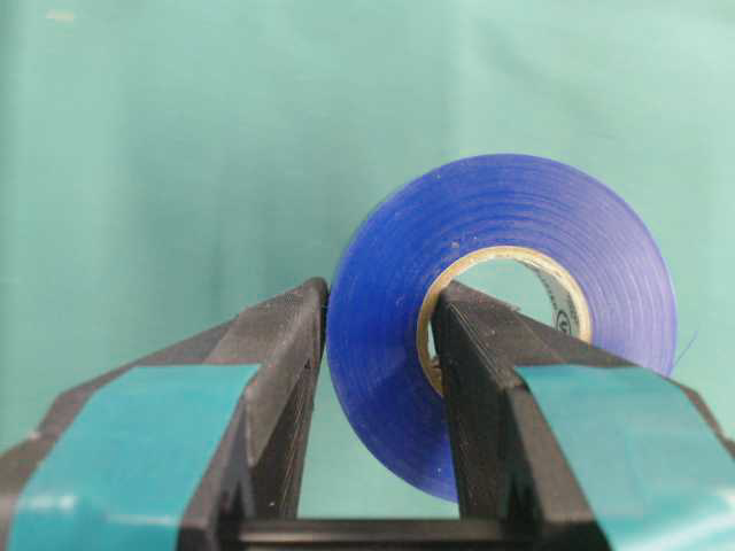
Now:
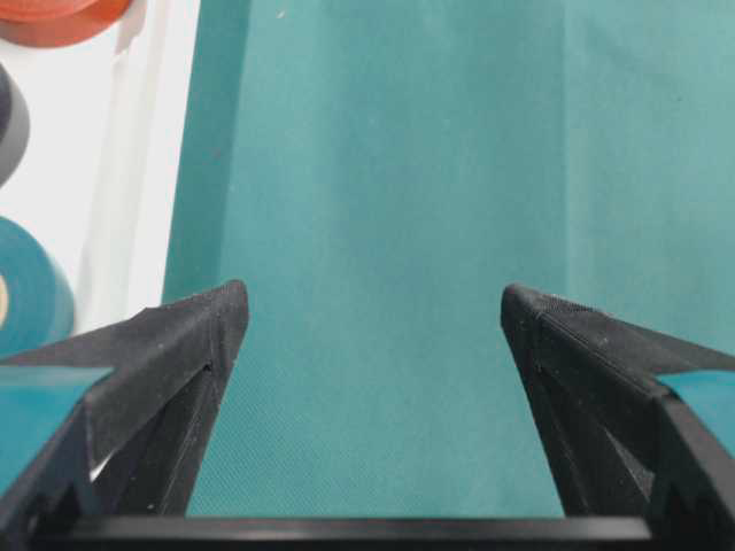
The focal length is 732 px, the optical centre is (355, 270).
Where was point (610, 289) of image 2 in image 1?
hidden
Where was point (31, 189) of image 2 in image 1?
out of view
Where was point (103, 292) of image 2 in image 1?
out of view
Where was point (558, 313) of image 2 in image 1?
on the gripper
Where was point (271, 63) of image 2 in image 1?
[66, 102]
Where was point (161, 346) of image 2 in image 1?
on the gripper
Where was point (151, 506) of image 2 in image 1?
on the gripper
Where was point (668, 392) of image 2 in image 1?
on the gripper
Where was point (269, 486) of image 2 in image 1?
out of view
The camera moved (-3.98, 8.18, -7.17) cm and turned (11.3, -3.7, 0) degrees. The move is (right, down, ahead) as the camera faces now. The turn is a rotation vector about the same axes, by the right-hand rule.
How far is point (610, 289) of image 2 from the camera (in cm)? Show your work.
Same point in image 1: hidden, so can't triangulate
Depth by eye: about 29.3 cm
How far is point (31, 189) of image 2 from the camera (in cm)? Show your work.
Same point in image 1: out of view, so can't triangulate
Depth by eye: about 28.8 cm
